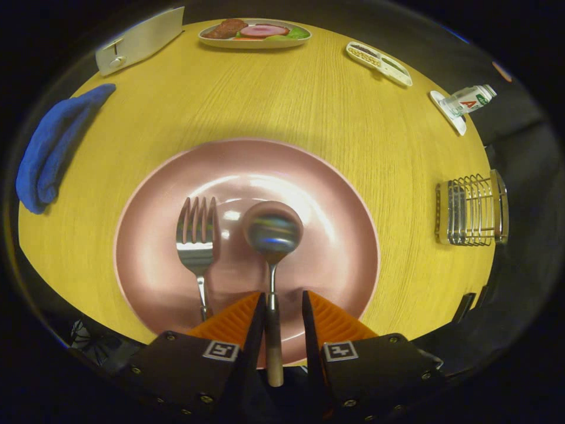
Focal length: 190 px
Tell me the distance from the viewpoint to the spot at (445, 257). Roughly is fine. 8 inches
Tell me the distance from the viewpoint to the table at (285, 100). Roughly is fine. 7 inches
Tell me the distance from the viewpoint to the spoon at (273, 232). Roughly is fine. 5 inches
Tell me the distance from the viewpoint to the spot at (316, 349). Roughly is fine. 3 inches
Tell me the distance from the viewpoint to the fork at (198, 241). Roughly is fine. 5 inches
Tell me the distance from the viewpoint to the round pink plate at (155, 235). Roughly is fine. 5 inches
